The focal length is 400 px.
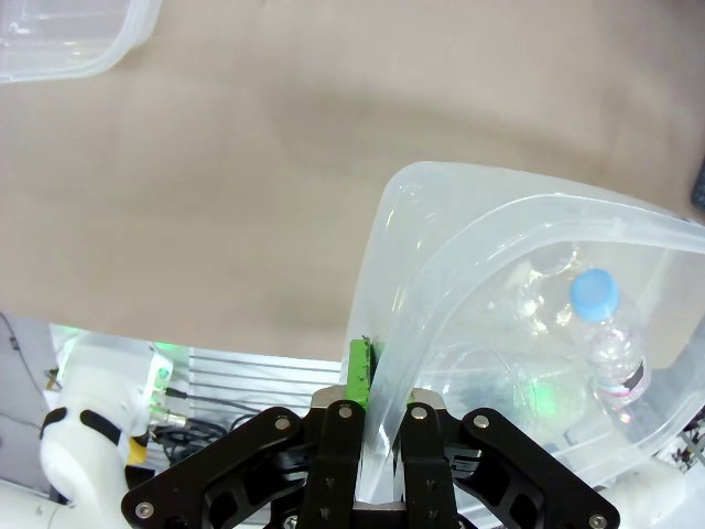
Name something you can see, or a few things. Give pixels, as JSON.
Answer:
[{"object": "bottle", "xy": [604, 330]}]

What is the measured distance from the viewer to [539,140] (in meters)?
0.348

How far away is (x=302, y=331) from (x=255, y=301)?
6.1 cm

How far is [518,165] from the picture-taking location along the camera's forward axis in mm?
358

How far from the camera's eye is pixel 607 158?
0.369 metres

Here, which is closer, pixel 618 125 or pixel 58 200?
pixel 58 200

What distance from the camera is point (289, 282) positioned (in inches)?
14.93

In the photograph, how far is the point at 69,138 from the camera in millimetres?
271

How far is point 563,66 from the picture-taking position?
31.3 centimetres

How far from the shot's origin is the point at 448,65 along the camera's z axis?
0.991ft

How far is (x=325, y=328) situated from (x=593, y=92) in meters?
0.377

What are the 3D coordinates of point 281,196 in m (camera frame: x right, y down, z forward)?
(-0.062, -0.063, 0.336)

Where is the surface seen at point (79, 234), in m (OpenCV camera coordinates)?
(-0.257, -0.034, 0.314)

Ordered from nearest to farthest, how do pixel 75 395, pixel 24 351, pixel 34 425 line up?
pixel 75 395 → pixel 24 351 → pixel 34 425

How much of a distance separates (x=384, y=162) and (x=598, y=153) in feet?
0.800

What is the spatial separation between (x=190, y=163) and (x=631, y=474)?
76.4cm

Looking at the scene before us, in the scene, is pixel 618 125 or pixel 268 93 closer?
pixel 268 93

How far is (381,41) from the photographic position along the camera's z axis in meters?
0.284
